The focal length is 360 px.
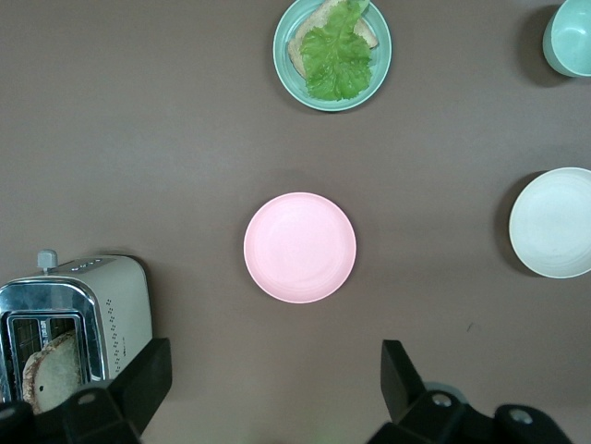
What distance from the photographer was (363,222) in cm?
65.5

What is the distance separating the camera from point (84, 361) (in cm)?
51.1

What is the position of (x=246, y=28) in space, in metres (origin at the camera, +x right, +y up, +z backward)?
(-0.090, 0.341, -0.614)

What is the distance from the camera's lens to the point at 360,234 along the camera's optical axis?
0.66 metres

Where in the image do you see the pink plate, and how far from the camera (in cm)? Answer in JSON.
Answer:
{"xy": [299, 247], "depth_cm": 65.7}

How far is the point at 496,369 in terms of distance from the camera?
2.255 ft

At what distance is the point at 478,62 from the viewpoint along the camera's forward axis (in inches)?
24.46

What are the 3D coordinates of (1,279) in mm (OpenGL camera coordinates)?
(-557, -101, -666)

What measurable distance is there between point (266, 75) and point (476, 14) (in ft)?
1.24

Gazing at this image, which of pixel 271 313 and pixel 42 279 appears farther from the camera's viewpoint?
pixel 271 313

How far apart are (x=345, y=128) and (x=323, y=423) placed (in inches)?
22.30

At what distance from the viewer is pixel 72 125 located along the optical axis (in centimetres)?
63.3

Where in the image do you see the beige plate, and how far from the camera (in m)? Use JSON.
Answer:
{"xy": [554, 222], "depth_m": 0.645}

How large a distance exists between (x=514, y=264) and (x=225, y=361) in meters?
0.58

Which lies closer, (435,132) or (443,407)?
(443,407)

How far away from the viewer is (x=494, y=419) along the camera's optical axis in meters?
0.10

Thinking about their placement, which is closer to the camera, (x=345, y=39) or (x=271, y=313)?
(x=345, y=39)

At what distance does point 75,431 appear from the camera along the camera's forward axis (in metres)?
0.09

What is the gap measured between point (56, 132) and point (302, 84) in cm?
44.6
